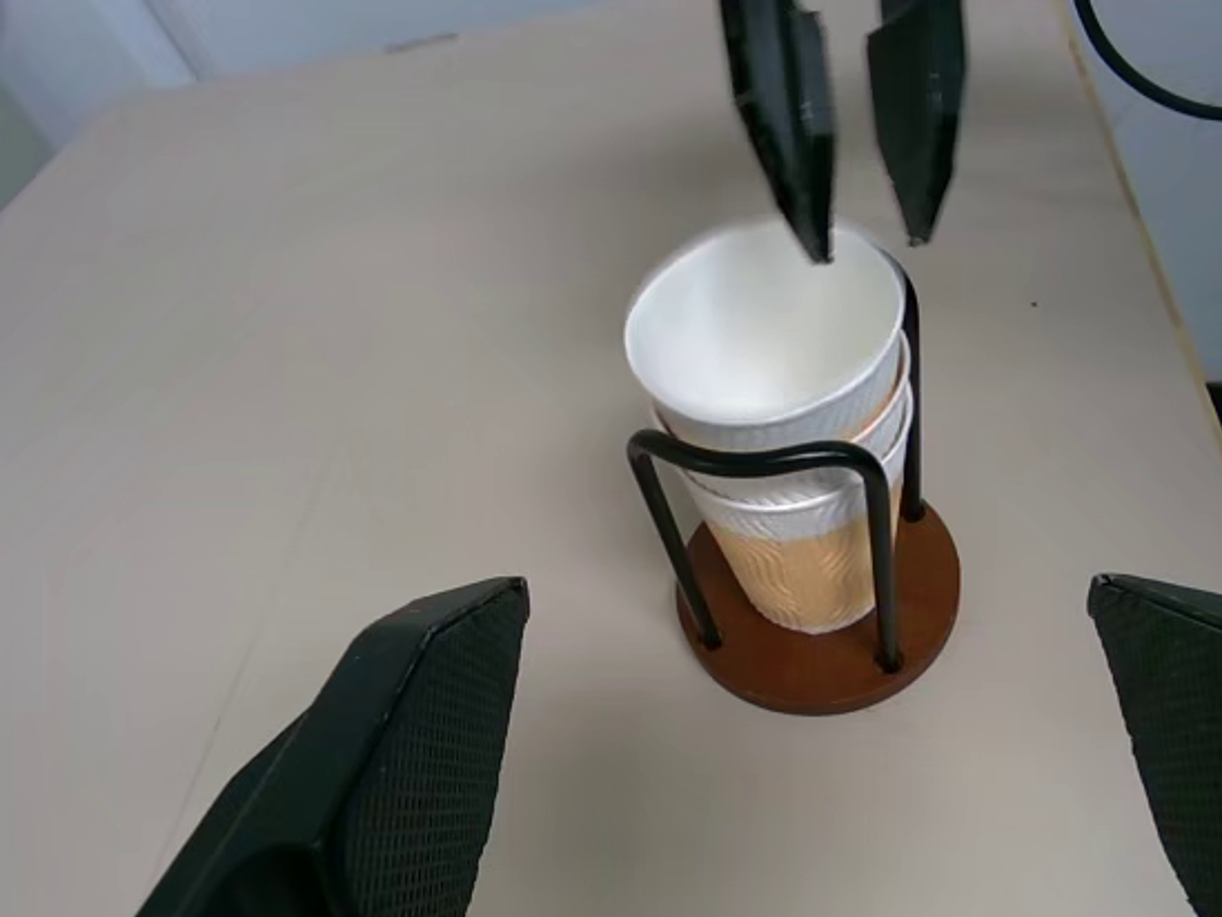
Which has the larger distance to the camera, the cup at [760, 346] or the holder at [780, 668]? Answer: the holder
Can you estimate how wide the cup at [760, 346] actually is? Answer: about 7.1 cm
